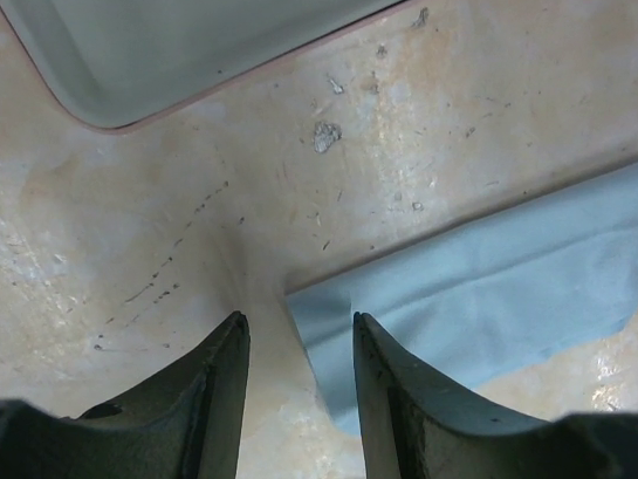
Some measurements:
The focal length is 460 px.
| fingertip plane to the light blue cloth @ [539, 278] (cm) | 2.5 |
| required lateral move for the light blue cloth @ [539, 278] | right |
